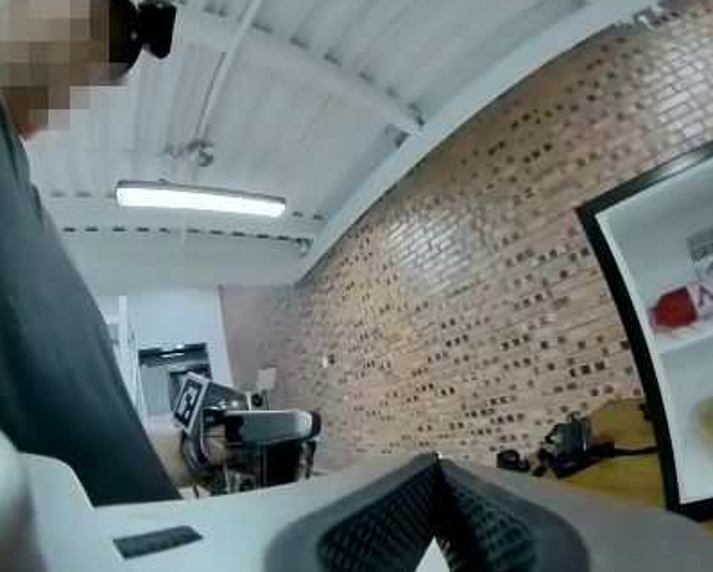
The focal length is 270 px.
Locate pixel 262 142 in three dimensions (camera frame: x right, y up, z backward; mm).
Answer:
(-754, 1085, -2044)

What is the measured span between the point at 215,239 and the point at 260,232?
0.528 m

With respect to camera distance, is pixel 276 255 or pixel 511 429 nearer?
pixel 511 429

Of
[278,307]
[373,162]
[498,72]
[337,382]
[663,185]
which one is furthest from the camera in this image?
[278,307]

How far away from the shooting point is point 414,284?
1.931 meters

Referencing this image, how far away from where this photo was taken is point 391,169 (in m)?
2.144

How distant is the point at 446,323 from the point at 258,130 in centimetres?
193.8

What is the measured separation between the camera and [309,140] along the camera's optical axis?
6.944 ft

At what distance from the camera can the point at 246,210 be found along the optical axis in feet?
6.851

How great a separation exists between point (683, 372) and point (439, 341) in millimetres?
1509

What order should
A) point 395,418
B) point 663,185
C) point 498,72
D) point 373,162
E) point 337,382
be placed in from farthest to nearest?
point 337,382
point 373,162
point 395,418
point 498,72
point 663,185

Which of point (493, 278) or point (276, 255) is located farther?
point (276, 255)

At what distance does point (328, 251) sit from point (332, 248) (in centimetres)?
7.1

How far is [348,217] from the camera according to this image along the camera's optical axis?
2.593 metres

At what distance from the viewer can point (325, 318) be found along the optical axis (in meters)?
2.939

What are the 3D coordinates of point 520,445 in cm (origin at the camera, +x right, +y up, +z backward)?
(91.0, -93.6, -120.0)

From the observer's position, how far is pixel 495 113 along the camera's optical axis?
1415 mm

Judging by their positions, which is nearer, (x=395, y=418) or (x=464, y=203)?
(x=464, y=203)

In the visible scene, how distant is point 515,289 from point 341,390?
207.8 centimetres

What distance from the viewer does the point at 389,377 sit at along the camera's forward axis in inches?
84.72

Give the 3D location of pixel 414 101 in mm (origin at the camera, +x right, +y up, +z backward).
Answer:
(369, 1452, -1914)

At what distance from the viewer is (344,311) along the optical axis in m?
2.649

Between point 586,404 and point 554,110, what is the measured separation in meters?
1.622
